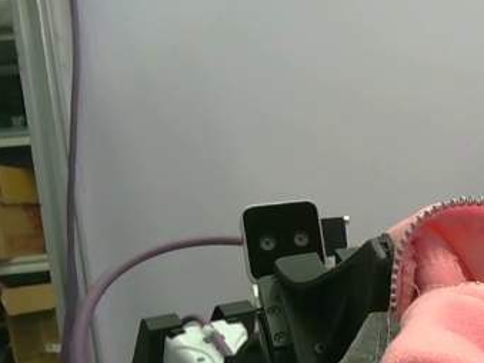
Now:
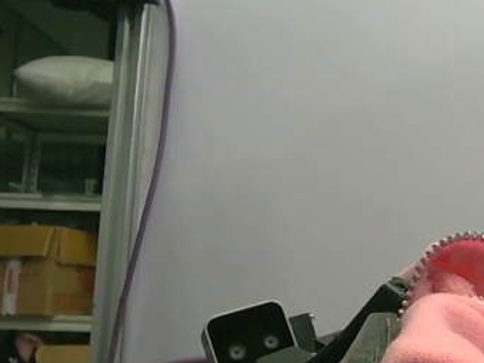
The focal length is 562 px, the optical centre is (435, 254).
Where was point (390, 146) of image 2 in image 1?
[321, 3]
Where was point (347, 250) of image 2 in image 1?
[294, 118]
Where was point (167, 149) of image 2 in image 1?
[83, 32]
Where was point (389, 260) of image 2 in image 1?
[338, 123]
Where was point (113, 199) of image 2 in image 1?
[36, 91]
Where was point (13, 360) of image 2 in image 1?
out of view
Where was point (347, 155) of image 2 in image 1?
[278, 17]
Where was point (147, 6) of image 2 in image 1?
out of view
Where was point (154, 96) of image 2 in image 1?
out of view
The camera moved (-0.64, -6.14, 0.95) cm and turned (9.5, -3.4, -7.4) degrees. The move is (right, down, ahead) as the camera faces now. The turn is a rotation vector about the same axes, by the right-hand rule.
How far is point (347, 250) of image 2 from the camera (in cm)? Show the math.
In image 1: (294, 118)
Lens distortion: small
Corrected for the turn = (294, 118) rotated by (-9.5, 3.4, 7.4) degrees = (344, 200)
Shift in y = 200 - 250 = -50 px
Pixels from centre = 200 - 254 = -54 px
Depth = (focal length · move down - pixels from centre · move ahead) / shift = (562 · (-6.14) - (-54) · 0.95) / (-50) = (-3450.68 - (-51.3)) / (-50) = -3399.38 / (-50) = 68.0 cm
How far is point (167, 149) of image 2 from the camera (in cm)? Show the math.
In image 1: (83, 32)
Lens distortion: too large to triangulate
Depth by eye ≈ 66.4 cm
